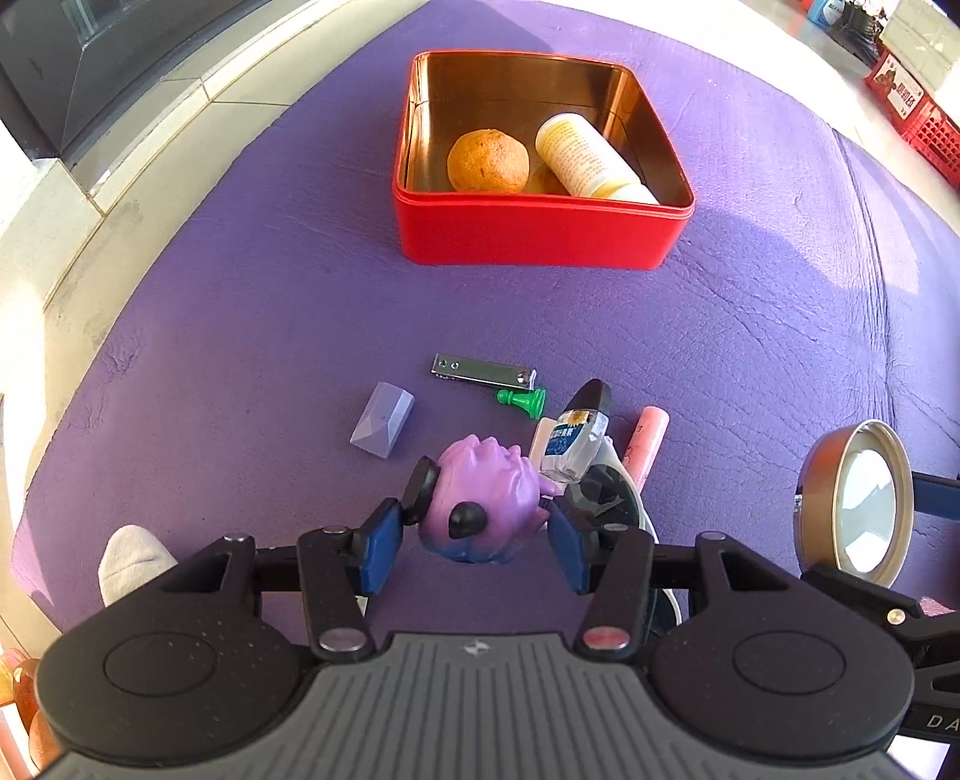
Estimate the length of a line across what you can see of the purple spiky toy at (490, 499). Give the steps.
Real span: about 4.1 cm
Edges: (469, 562), (508, 448)
Span in pixels = sqrt((508 - 469)^2 + (562 - 448)^2) = 120 px
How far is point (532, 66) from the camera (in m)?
0.297
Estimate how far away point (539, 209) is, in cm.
23.4
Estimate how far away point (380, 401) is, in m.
0.236
